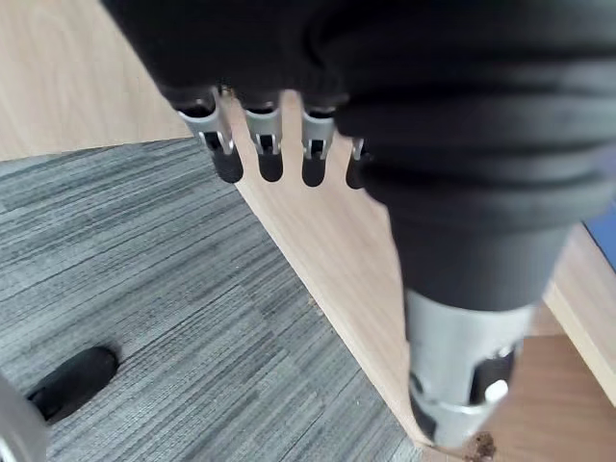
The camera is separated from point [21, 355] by 0.420 metres.
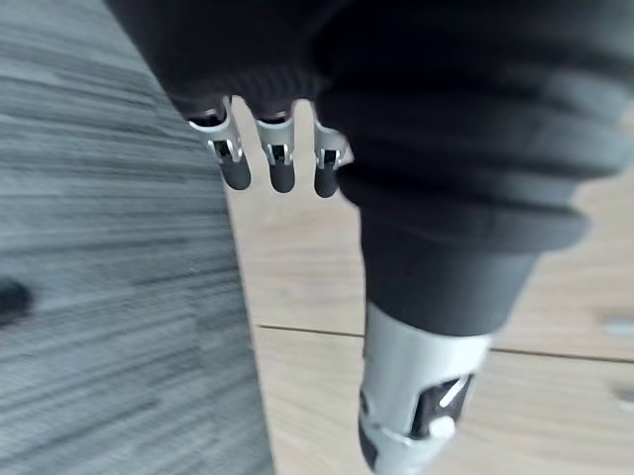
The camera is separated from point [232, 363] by 0.629 metres.
